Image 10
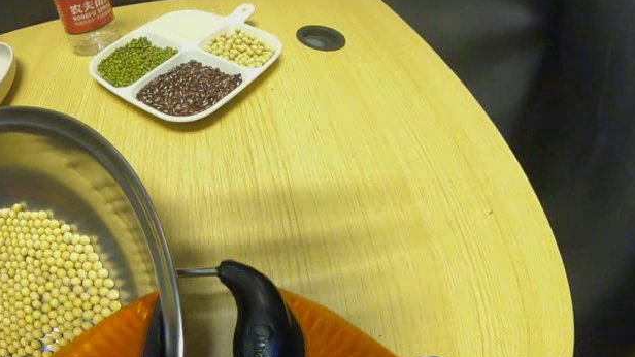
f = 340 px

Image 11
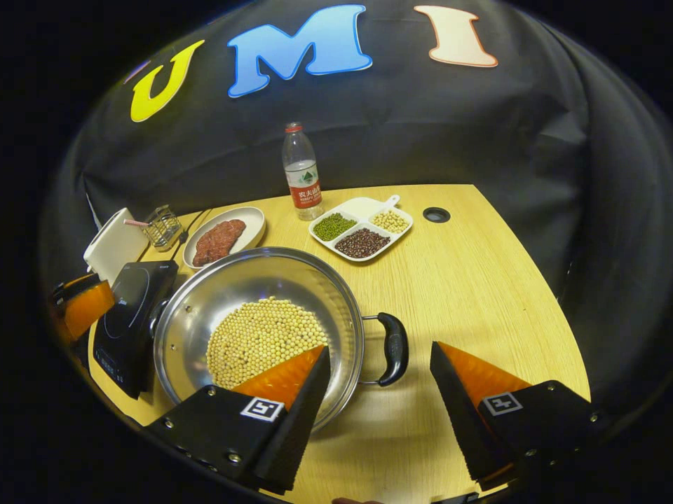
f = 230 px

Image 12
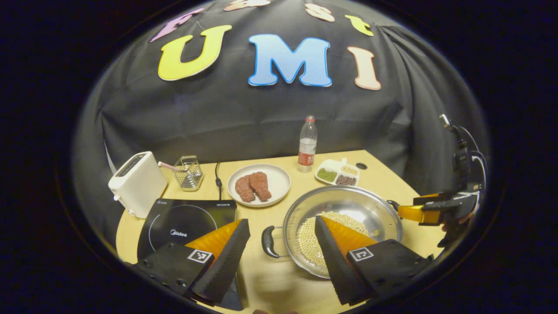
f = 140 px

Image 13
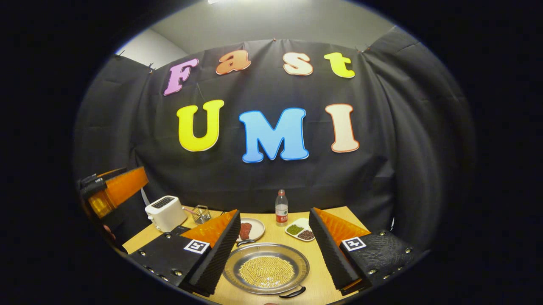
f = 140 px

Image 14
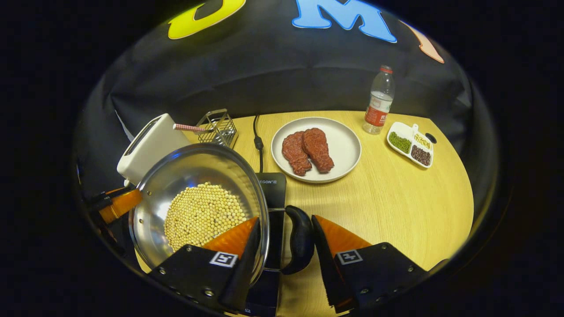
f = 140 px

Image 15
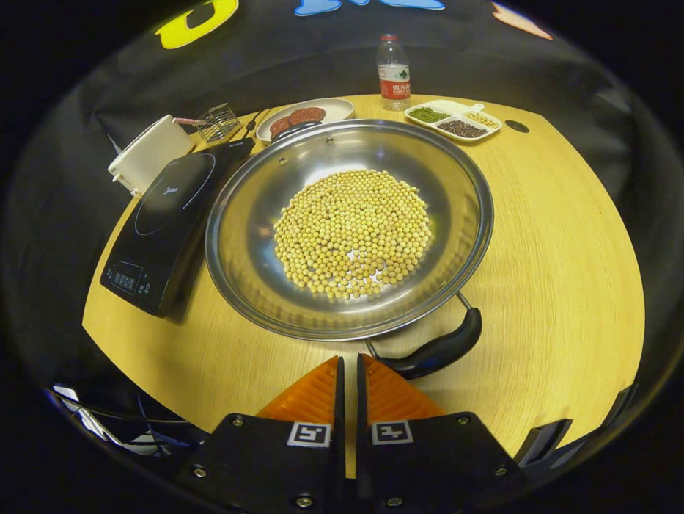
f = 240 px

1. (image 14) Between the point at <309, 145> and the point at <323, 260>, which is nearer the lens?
The nearer one is the point at <323, 260>.
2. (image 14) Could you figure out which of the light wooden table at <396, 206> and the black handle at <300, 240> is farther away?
It's the light wooden table.
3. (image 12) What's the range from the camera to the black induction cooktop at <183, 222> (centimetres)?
Roughly 25.9 cm from the viewpoint.
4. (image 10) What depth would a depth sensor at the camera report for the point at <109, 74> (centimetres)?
The point at <109, 74> sits about 24.5 cm away.
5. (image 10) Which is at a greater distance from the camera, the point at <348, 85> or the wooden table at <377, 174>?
The point at <348, 85>, by depth.
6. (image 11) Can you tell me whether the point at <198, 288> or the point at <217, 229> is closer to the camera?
The point at <198, 288> is in front.
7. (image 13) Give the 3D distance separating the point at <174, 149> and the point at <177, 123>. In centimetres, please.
I get 18.0 cm.
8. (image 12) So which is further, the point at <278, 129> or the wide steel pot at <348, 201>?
It's the point at <278, 129>.
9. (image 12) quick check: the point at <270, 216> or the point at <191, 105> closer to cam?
The point at <270, 216>.
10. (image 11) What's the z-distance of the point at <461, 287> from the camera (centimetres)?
Approximately 26.6 cm.
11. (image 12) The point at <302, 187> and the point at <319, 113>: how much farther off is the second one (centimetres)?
The point at <319, 113> is farther by 9.5 cm.
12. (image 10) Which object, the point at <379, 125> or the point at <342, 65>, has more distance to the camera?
The point at <342, 65>.
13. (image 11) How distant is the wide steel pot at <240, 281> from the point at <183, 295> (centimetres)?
~9.4 cm
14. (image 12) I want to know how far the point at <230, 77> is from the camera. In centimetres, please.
It's roughly 43.2 cm from the lens.
